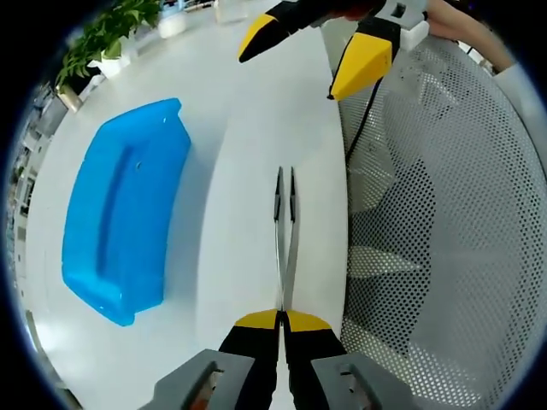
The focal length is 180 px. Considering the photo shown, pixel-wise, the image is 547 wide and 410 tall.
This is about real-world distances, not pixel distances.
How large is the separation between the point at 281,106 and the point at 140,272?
20.4 cm

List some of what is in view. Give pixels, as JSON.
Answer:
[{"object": "container", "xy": [120, 206]}]

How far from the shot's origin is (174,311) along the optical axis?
12.1cm

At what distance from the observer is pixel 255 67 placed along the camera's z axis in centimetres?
18.7

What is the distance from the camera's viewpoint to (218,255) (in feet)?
0.440

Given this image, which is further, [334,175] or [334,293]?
[334,175]

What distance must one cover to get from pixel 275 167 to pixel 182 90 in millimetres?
196

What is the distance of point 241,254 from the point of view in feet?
0.444

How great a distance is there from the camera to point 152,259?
0.360 feet

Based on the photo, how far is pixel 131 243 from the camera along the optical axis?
85 millimetres

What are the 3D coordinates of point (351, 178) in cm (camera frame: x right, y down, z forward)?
(7.2, -4.4, 17.6)

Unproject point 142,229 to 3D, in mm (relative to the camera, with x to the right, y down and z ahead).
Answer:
(-97, 6, 97)

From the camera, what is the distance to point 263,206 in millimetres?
144

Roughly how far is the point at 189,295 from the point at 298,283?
9.1 cm

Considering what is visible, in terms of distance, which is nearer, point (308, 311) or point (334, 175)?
point (308, 311)

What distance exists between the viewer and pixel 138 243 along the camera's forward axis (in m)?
0.092
